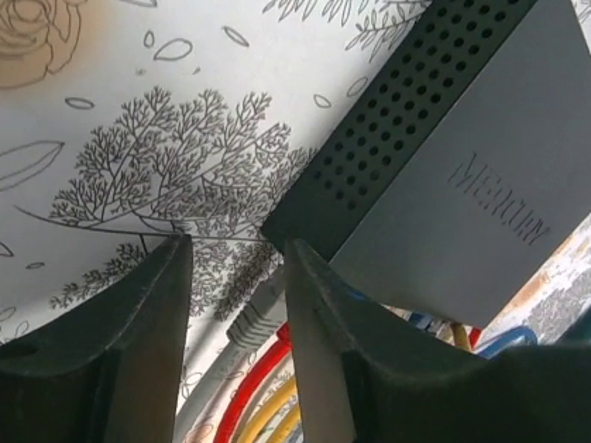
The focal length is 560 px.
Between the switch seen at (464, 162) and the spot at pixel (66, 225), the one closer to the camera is the spot at pixel (66, 225).
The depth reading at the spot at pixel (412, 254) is 17.7 centimetres.
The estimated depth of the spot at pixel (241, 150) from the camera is 14.1 centimetres.
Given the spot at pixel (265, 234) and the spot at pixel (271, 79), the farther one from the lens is the spot at pixel (265, 234).
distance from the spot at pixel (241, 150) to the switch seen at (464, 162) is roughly 6.5 centimetres
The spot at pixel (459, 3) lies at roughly 14.5 centimetres from the camera.
